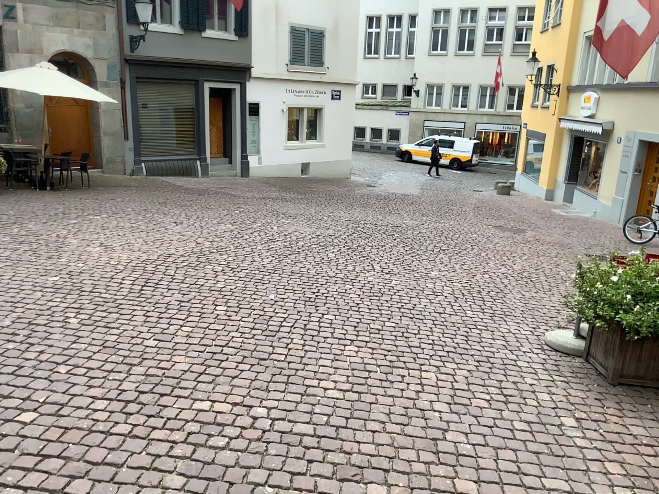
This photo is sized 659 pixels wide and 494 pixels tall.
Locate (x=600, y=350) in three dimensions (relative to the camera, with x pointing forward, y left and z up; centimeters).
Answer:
(406, -204, -76)

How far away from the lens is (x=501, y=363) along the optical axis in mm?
3996

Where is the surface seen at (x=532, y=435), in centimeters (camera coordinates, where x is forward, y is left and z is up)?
(297, -113, -102)

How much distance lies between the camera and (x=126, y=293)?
15.7ft

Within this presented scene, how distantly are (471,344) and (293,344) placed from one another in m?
1.42

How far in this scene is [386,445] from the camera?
273cm

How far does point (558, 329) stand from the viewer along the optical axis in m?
4.82

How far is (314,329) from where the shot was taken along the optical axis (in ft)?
14.2

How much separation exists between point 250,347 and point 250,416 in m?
0.98

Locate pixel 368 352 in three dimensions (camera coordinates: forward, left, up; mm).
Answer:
(3959, -318, -759)

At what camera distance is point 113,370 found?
3.29 meters

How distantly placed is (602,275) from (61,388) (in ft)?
11.9

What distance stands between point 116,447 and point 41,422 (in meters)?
0.46

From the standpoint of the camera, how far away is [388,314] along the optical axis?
16.1ft

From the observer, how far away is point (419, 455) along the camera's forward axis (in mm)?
2672

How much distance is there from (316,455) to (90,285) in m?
3.19

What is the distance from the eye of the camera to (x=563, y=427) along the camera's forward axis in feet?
10.2
